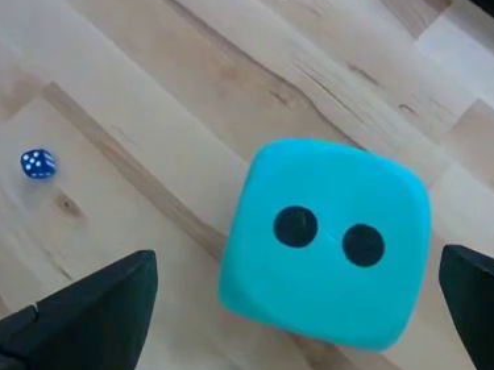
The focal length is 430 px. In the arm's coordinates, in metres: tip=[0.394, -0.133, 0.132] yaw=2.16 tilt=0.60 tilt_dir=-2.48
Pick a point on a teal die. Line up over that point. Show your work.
Teal die: pixel (326, 244)
Going straight down, the gripper lands at: (303, 283)
Offset right in the image ≈ 0.009 m
Offset up in the image ≈ 0.016 m
Image right, in the arm's axes = (cos(yaw), sin(yaw)) = (cos(2.16), sin(2.16)) = (-0.556, 0.831)
Image up, in the arm's axes = (-sin(yaw), cos(yaw)) = (-0.831, -0.556)
Move = offset right · image right + offset up · image up = 0.009 · (-0.556, 0.831) + 0.016 · (-0.831, -0.556) = (-0.018, -0.001) m
Target = tip + move = (0.394, -0.133) + (-0.018, -0.001) = (0.376, -0.134) m
Length of the move = √((-0.018)² + (-0.001)²) = 0.018 m
Lined up to begin with (within 0.02 m)? 0.018 < 0.02, so yes
